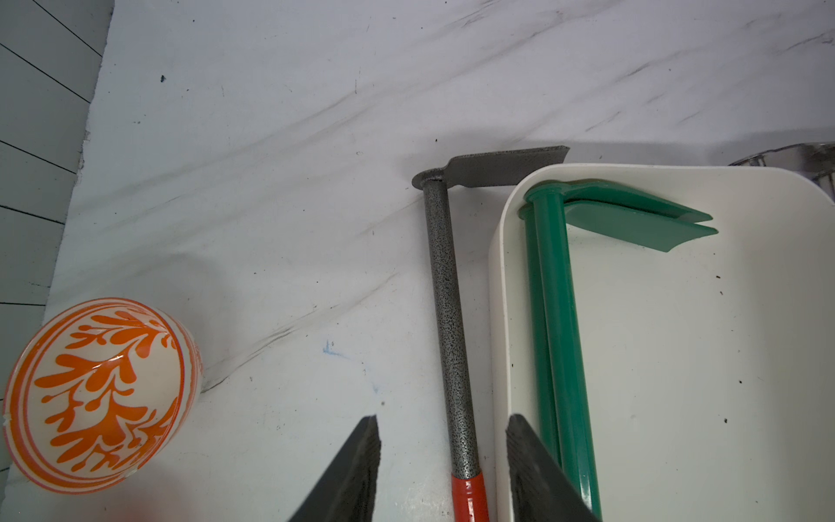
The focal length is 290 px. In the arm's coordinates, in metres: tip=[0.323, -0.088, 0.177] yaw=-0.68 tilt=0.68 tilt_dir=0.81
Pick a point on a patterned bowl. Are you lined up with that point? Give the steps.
Patterned bowl: pixel (102, 390)
Where the gripper would land if lowered straight down: (416, 364)
Offset right in the image ≈ -0.238 m
Offset up in the image ≈ -0.014 m
Image right, in the arm's axes = (cos(yaw), sin(yaw)) = (cos(-0.68), sin(-0.68)) = (0.778, -0.629)
Image up, in the arm's axes = (-sin(yaw), cos(yaw)) = (0.629, 0.778)
Move = offset right * image right + offset up * image up = -0.238 * (0.778, -0.629) + (-0.014) * (0.629, 0.778) = (-0.194, 0.139) m
Target = tip + move = (0.323, -0.088) + (-0.194, 0.139) = (0.129, 0.051) m
Distance to move = sqrt((-0.194)^2 + 0.139^2) = 0.239 m
Lined up (within 0.02 m)? 0.239 >= 0.02, so no
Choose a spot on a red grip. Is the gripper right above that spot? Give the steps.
Red grip: pixel (468, 490)
Where the gripper would land if lowered straight down: (416, 364)
Offset right in the image ≈ 0.039 m
Offset up in the image ≈ -0.083 m
Image right, in the arm's axes = (cos(yaw), sin(yaw)) = (cos(-0.68), sin(-0.68)) = (0.778, -0.629)
Image up, in the arm's axes = (-sin(yaw), cos(yaw)) = (0.629, 0.778)
Move = offset right * image right + offset up * image up = 0.039 * (0.778, -0.629) + (-0.083) * (0.629, 0.778) = (-0.022, -0.089) m
Target = tip + move = (0.323, -0.088) + (-0.022, -0.089) = (0.301, -0.177) m
Distance to move = sqrt((-0.022)^2 + (-0.089)^2) = 0.092 m
Lined up (within 0.02 m)? 0.092 >= 0.02, so no
